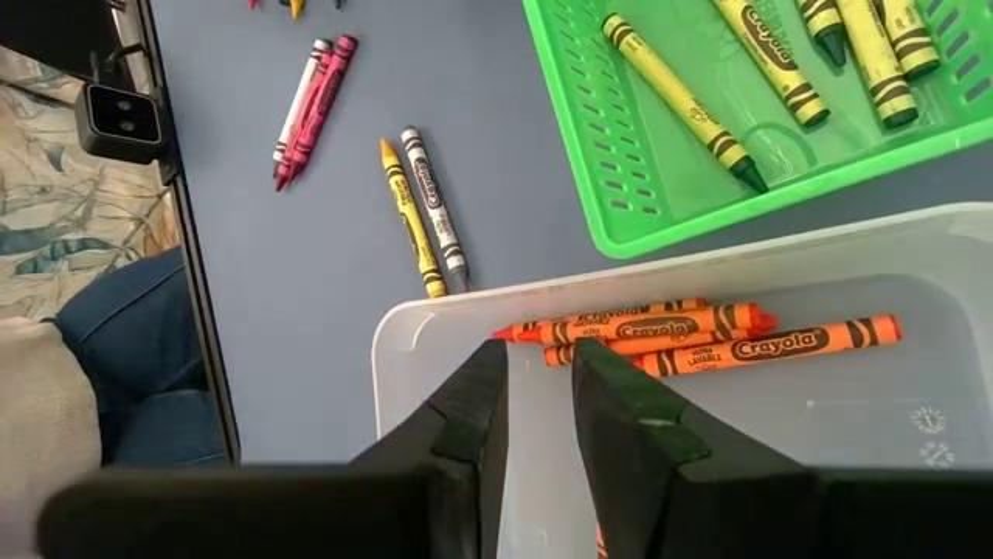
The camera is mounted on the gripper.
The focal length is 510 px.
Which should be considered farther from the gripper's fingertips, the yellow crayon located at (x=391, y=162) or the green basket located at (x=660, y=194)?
yellow crayon
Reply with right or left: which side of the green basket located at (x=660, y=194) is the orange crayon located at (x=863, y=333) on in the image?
right
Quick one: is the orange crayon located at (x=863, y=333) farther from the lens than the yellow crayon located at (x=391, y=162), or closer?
closer
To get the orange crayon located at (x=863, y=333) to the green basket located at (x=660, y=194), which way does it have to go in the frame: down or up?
up
